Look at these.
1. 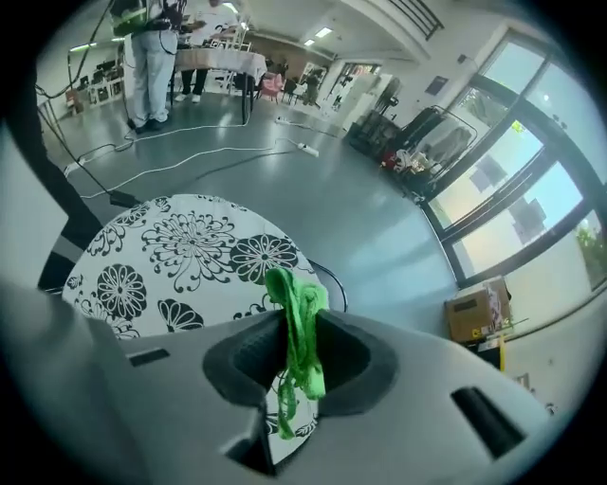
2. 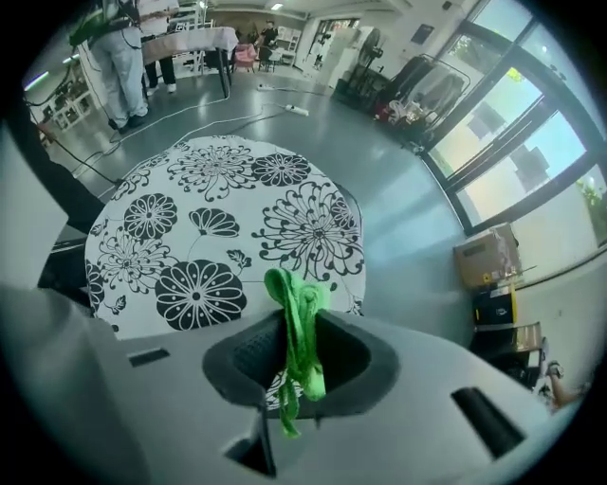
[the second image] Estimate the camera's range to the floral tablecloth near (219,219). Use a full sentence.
The floral tablecloth near (219,219) is at a depth of 164 mm.
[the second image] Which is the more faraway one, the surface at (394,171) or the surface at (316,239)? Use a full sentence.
In terms of distance to the camera, between the surface at (394,171) and the surface at (316,239) the larger belongs to the surface at (394,171).
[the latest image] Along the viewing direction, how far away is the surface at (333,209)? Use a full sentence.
In camera coordinates, the surface at (333,209) has a depth of 203 mm.
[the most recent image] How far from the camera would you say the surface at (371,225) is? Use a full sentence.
Along the camera's viewing axis, the surface at (371,225) is 829 mm out.
